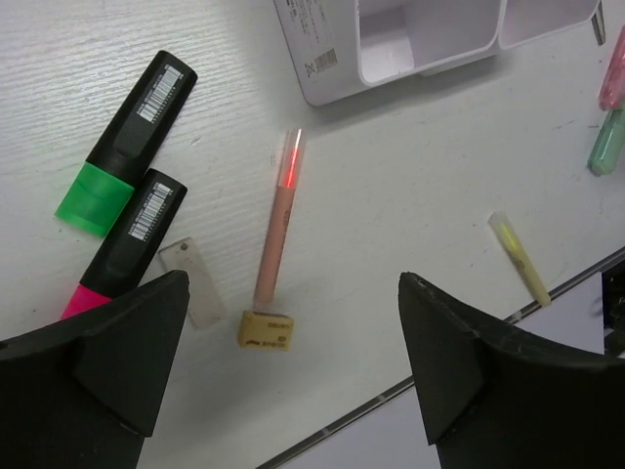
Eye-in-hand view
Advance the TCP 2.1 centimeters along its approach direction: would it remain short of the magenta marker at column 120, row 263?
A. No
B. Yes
B
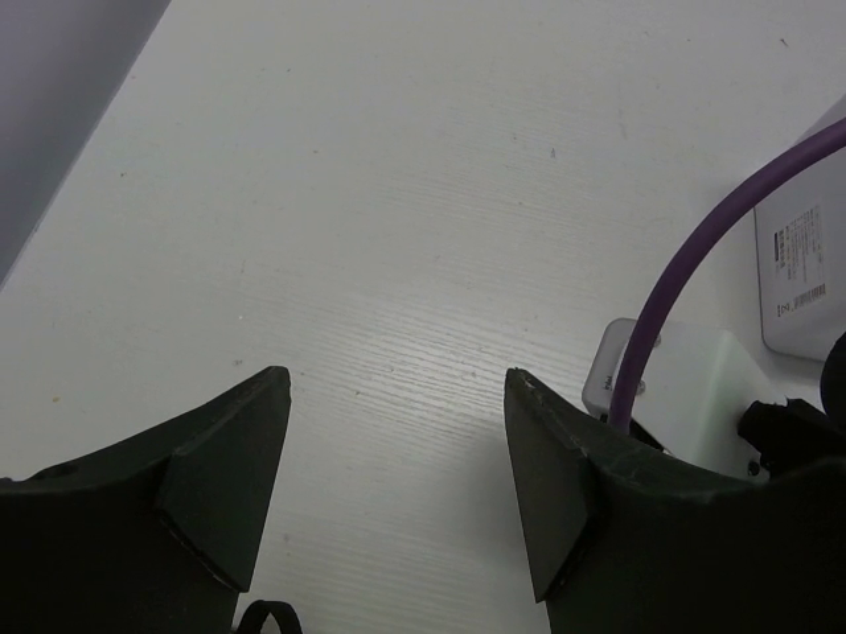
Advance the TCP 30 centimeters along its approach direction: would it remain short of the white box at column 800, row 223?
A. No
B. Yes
A
